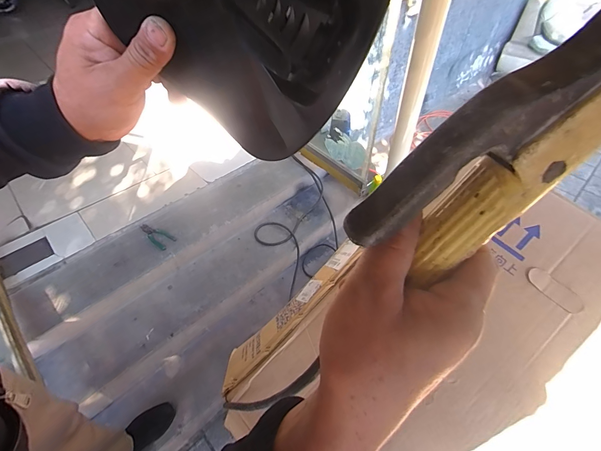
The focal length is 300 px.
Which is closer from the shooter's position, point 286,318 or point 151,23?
point 151,23

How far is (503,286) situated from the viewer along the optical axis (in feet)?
1.702

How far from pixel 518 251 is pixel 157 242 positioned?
1308mm

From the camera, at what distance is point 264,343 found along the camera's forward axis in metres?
0.648

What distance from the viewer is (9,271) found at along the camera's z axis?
1205 millimetres

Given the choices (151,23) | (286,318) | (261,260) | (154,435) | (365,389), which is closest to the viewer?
(365,389)

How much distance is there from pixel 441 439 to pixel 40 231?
5.402 feet

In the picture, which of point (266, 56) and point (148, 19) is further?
point (148, 19)

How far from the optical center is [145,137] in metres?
1.786

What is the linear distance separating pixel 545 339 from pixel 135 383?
1.285 metres

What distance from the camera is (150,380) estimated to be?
1.190 meters

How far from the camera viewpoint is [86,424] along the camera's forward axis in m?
0.810

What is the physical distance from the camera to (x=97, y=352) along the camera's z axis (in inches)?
44.42

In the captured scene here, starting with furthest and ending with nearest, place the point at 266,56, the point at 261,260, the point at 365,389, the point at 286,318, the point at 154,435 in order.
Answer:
the point at 261,260 → the point at 154,435 → the point at 286,318 → the point at 266,56 → the point at 365,389

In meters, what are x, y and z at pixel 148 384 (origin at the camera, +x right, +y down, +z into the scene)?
(-0.589, 0.616, 1.181)

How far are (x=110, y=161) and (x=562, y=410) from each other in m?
2.006

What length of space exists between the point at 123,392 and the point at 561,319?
134.0 centimetres

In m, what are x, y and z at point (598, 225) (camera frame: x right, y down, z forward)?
(0.498, 0.001, 0.508)

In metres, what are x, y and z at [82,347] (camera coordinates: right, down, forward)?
(-0.811, 0.455, 1.136)

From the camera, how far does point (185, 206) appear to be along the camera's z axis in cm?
149.0

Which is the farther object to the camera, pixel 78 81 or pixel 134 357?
pixel 134 357

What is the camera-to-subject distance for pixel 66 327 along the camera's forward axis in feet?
3.666

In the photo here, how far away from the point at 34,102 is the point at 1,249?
143.1 cm
